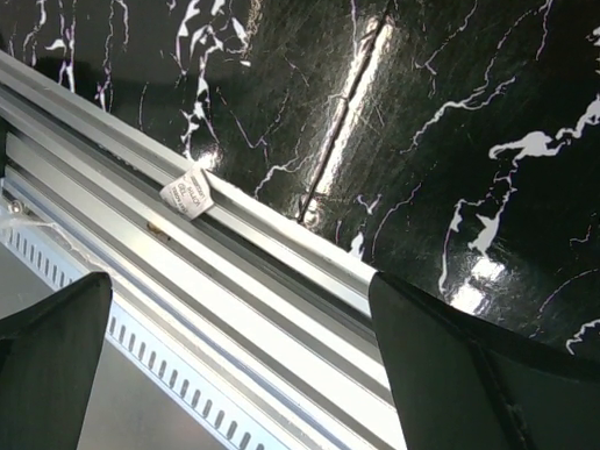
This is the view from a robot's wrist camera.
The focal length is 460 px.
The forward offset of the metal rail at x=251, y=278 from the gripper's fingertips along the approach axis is 64mm.
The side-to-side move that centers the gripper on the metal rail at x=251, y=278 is 6mm to the right.
